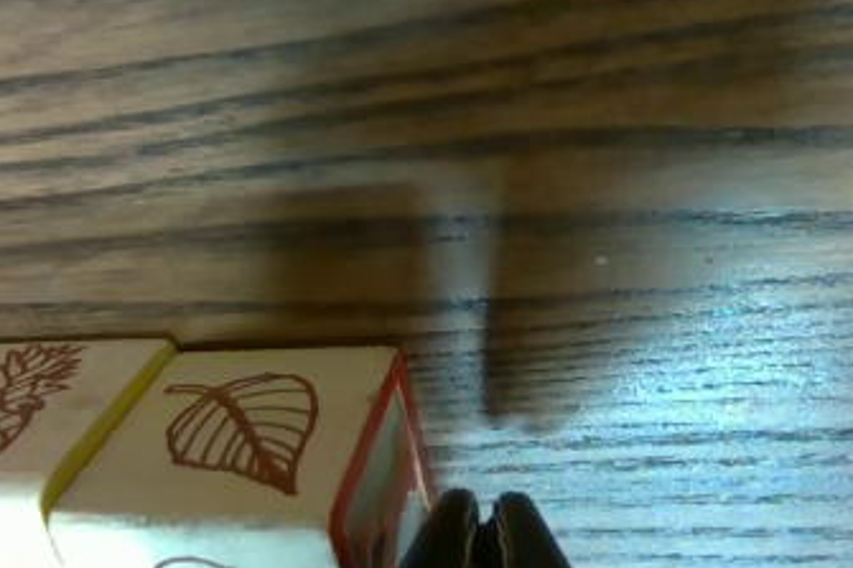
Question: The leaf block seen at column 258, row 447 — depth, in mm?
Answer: 88 mm

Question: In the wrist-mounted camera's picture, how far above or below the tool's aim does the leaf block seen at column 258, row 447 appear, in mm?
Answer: Up: 14 mm

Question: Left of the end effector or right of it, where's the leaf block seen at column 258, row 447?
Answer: Left

